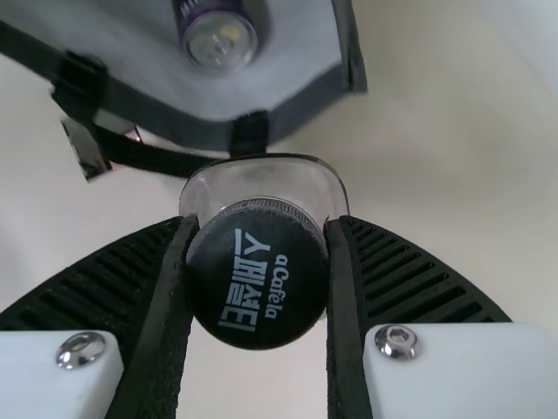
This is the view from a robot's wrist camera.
Measured in 3D, the distance from the surface at [283, 274] to the black cap at pixel [258, 286] is 0.007 metres.
The distance from the surface at [66, 141] to the surface at [247, 307] is 0.338 metres.
Seen from the camera, the surface at [405, 99] lies at a depth of 0.378 metres.
